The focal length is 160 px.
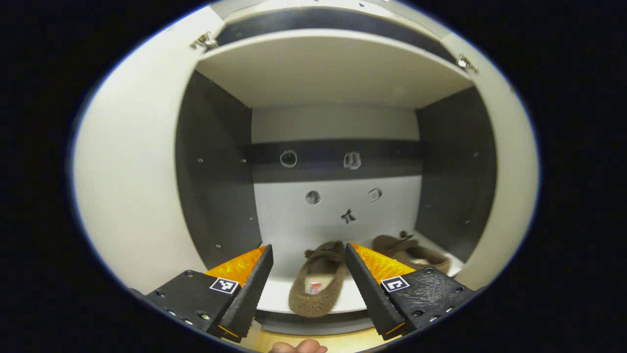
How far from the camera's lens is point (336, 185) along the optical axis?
40.5 cm

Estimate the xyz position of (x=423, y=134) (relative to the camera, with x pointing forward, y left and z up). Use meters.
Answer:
(0.356, -0.327, 0.149)

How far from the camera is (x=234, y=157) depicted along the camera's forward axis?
0.305 meters

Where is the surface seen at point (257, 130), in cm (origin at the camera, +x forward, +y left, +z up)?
(39.4, 15.2, 15.2)

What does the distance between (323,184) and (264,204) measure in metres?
0.173

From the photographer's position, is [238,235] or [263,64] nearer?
[263,64]

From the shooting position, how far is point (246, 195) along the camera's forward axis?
14.19 inches

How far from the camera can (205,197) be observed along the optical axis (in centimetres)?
19.8

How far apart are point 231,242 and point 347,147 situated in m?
0.371

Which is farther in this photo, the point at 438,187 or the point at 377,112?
the point at 377,112

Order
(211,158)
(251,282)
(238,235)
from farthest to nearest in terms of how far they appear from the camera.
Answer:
(238,235) > (211,158) > (251,282)

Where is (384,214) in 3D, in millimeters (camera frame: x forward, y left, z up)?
(411, -210, -114)

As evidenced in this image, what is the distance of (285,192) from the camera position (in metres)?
0.408

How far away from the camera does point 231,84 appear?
23.0 centimetres

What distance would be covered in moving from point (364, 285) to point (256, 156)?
40.0cm

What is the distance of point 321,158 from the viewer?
1.310 feet

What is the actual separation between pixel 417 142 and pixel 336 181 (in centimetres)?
29.1

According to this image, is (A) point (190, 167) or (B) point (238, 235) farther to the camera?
(B) point (238, 235)

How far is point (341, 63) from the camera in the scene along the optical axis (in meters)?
0.197

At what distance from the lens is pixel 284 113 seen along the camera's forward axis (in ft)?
1.279

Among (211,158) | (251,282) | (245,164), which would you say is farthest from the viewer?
(245,164)

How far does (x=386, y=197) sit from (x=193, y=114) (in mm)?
481

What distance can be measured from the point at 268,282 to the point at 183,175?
28.1cm
